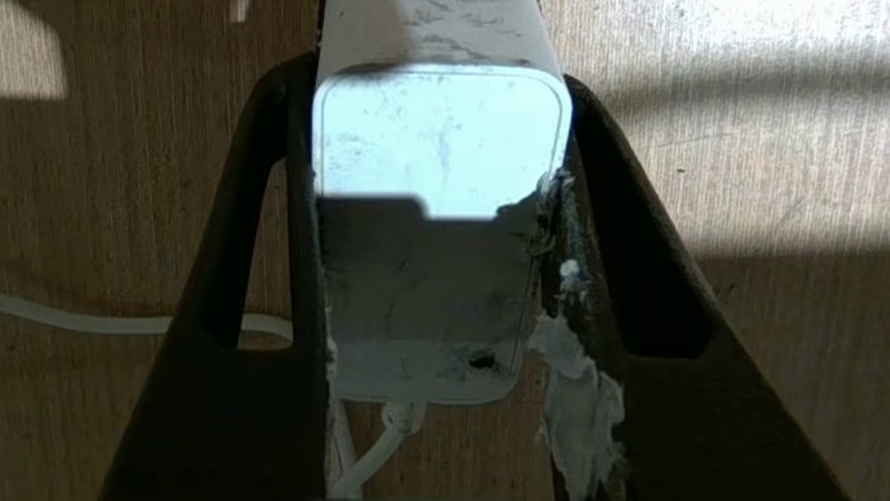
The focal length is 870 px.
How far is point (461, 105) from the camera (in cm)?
9.7
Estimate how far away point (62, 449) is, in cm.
19.5
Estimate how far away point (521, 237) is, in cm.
10.6
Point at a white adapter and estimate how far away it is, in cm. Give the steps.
Position in the image: (443, 101)
Opposite edges: (312, 154), (561, 162)
Apparent span = √((561 - 312)² + (162 - 154)²) = 249 px
Physical span ≈ 2.9 cm
Distance from the camera = focal length · physical span / apparent span = 870 · 2.9 / 249 = 10.1 cm
